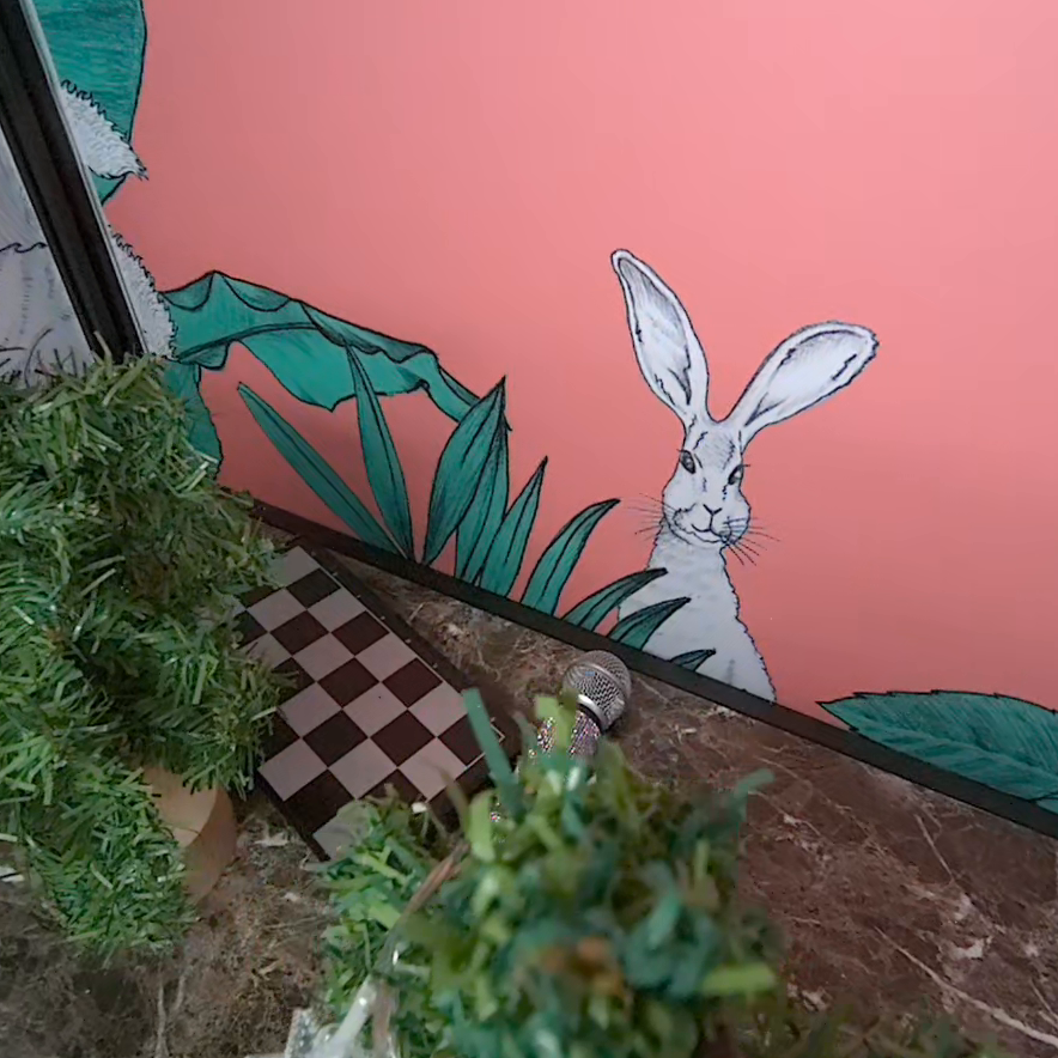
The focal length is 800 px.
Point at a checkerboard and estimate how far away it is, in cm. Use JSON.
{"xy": [374, 731], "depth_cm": 54.7}
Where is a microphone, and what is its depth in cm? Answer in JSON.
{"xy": [604, 681], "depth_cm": 57.0}
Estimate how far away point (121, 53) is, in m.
0.551
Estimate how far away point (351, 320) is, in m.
0.608
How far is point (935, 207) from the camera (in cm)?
41.3
